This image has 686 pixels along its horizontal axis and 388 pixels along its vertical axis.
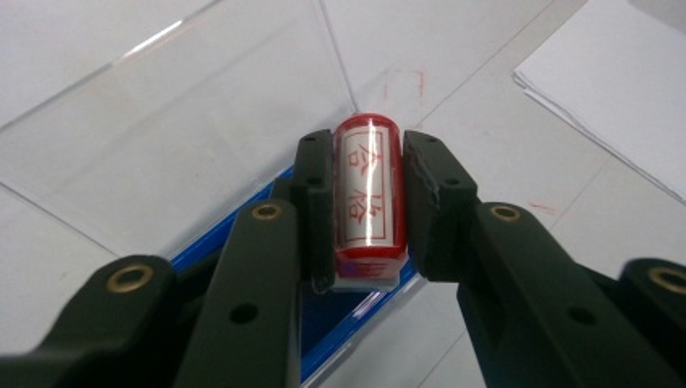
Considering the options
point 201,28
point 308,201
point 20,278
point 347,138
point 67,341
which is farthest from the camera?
point 201,28

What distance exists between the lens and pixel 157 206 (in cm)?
19.7

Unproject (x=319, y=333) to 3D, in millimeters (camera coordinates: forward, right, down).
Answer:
(157, -11, 62)

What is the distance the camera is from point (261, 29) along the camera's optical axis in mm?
245

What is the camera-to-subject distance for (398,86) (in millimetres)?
222

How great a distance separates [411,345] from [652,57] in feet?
0.772

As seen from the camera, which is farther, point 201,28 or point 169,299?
point 201,28

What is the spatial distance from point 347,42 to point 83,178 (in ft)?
0.604

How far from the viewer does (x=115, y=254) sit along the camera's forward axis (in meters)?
0.187

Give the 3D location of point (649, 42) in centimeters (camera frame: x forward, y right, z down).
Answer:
(22.6, 19.9, -9.8)

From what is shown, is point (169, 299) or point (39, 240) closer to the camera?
point (169, 299)

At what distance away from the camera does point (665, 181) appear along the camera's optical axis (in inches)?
7.49

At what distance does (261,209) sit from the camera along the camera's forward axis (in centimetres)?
8.1

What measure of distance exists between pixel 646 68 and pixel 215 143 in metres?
0.271

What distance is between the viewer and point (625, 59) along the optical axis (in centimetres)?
22.2

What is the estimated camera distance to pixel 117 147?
212mm

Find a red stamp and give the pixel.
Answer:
[369,194]

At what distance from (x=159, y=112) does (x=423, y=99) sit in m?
0.166
